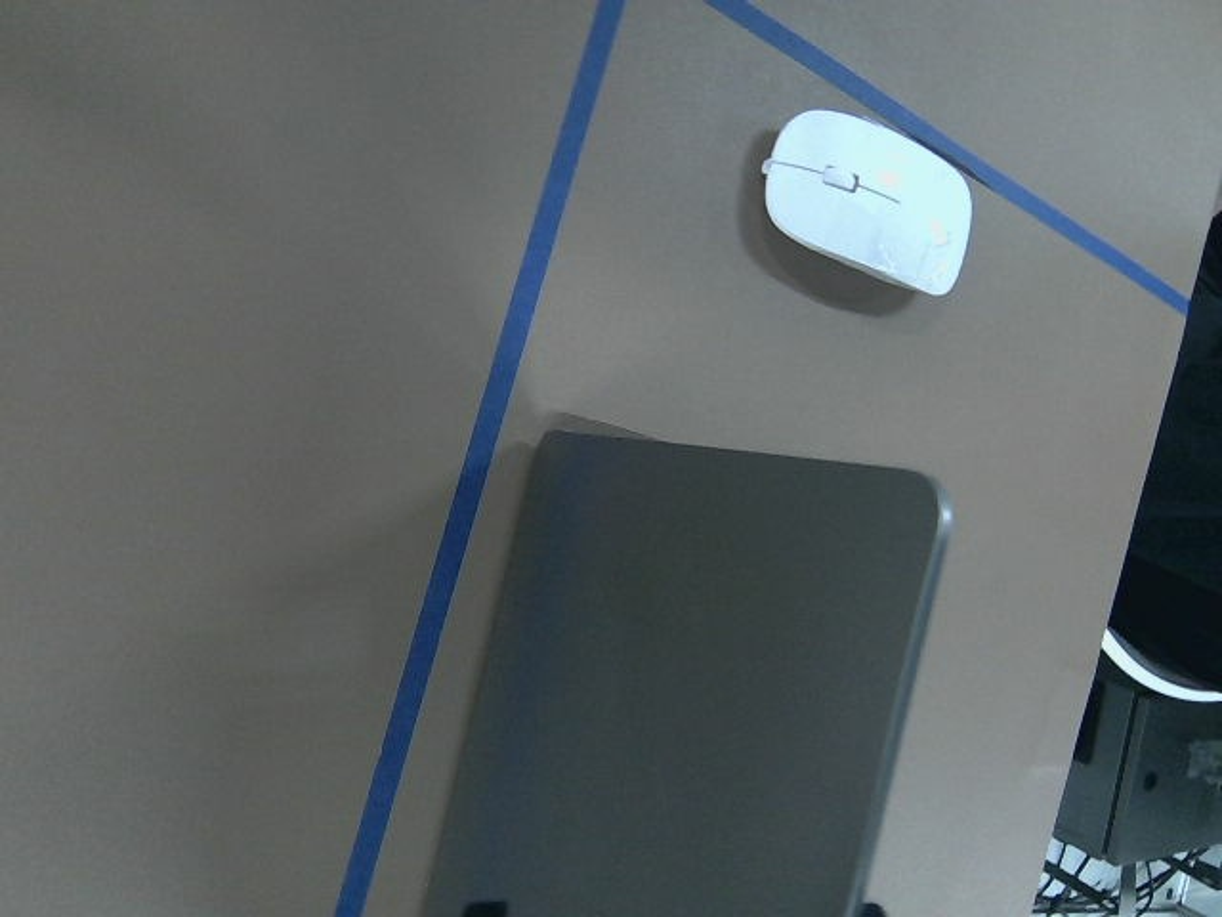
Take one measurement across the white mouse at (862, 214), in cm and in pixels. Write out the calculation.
Physical size ≈ 5.9 cm
Edges: (843, 260), (897, 134)
Apparent size = √((897 - 843)² + (260 - 134)²) = 137 px
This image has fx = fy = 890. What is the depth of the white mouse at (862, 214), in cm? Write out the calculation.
Distance from the camera = focal length · physical size / apparent size = 890 · 5.9 / 137 = 38.3 cm
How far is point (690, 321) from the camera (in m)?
0.362
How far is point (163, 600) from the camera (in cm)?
27.8
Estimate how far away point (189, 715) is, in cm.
28.5
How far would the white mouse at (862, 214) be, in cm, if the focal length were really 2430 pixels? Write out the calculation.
Distance from the camera = focal length · physical size / apparent size = 2430 · 5.9 / 137 = 104.6 cm
